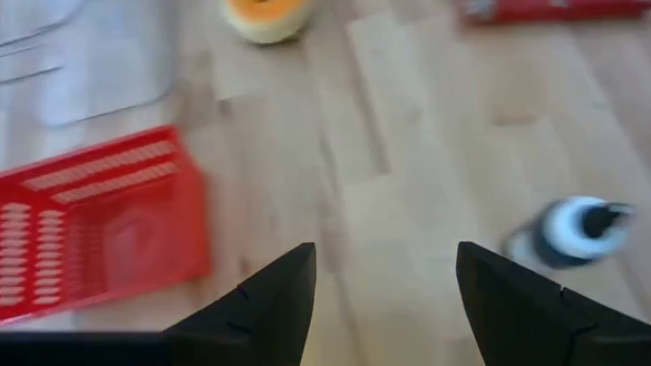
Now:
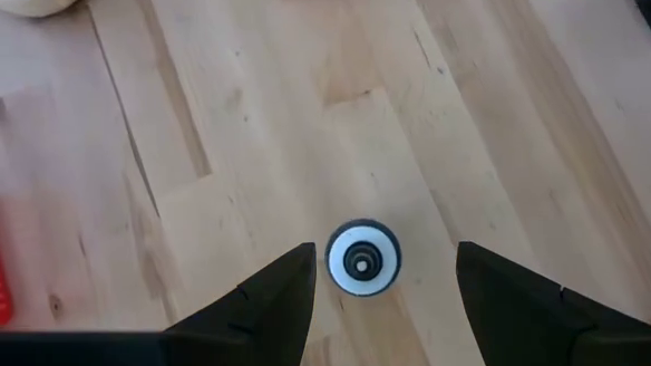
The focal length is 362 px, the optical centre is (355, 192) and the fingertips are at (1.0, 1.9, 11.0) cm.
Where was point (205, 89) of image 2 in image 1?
[390, 106]
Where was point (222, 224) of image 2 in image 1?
[396, 216]
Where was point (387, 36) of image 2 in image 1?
[550, 75]
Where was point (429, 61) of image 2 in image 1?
[589, 98]
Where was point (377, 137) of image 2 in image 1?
[540, 157]
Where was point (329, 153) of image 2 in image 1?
[495, 166]
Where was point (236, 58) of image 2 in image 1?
[419, 84]
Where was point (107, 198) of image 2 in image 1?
[299, 184]
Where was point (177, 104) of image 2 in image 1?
[366, 114]
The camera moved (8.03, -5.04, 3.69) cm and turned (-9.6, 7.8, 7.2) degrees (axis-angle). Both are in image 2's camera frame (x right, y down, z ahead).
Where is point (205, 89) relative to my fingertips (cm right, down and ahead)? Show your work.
In image 1: (390, 106)
Lens distortion: small
Without the rotation = (390, 106) rotated by (9.6, -7.8, -7.2) degrees = (326, 38)
Disparity in x = 326 − 205 = 121 px
Pixels from centre = 326 − 355 = -29 px
Depth = (focal length × move right − pixels from centre × move ahead) ÷ disparity = (362 × 8.03 − (-29) × 3.69) ÷ 121 = (2906.86 − (-107.01)) ÷ 121 = 3013.87 ÷ 121 = 24.9 cm
Right of the camera = (x − centre x) × depth ÷ focal length = (205 − 355) × 24.9 ÷ 362 = -10.3 cm
Down from the camera = (y − centre y) × depth ÷ focal length = (89 − 192) × 24.9 ÷ 362 = -7.1 cm
From the fingertips = (right, down, depth) − fingertips = (-10.3, -7.1, 24.9) − (1.0, 1.9, 11.0) = (-11.3, -9.0, 13.9) cm
Is that point where the fingertips would close? no
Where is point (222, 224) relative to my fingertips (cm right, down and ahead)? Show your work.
In image 1: (396, 216)
Lens distortion: small
Without the rotation = (396, 216) rotated by (9.6, -7.8, -7.2) degrees = (345, 153)
Disparity in x = 345 − 222 = 123 px
Pixels from centre = 345 − 355 = -10 px
Depth = (focal length × move right − pixels from centre × move ahead) ÷ disparity = (362 × 8.03 − (-10) × 3.69) ÷ 123 = (2906.86 − (-36.9)) ÷ 123 = 2943.76 ÷ 123 = 23.9 cm
Right of the camera = (x − centre x) × depth ÷ focal length = (222 − 355) × 23.9 ÷ 362 = -8.8 cm
Down from the camera = (y − centre y) × depth ÷ focal length = (224 − 192) × 23.9 ÷ 362 = 2.1 cm
From the fingertips = (right, down, depth) − fingertips = (-8.8, 2.1, 23.9) − (1.0, 1.9, 11.0) = (-9.8, 0.2, 12.9) cm
Is that point where the fingertips would close? no
